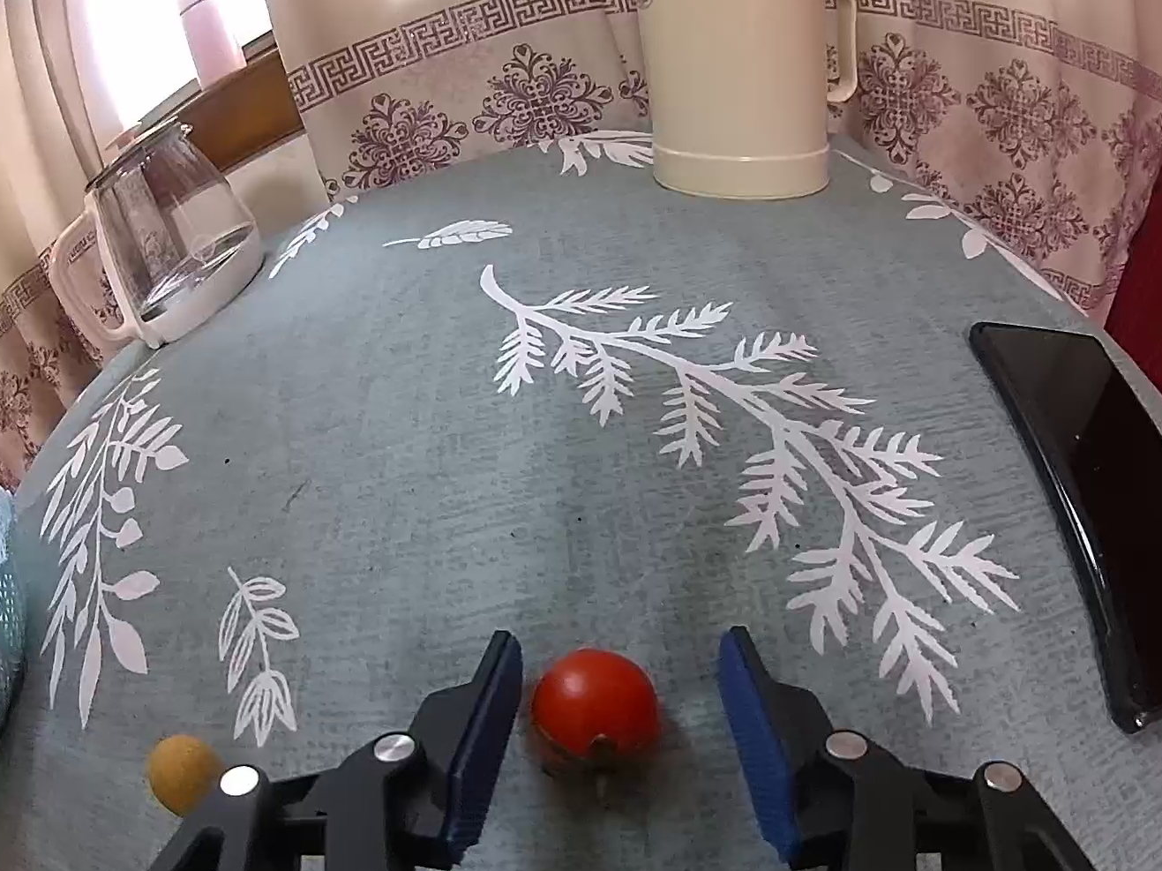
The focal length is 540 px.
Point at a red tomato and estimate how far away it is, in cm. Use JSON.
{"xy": [592, 704], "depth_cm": 10.2}
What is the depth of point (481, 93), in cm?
43.5
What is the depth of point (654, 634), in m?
0.13
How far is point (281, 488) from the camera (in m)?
0.19
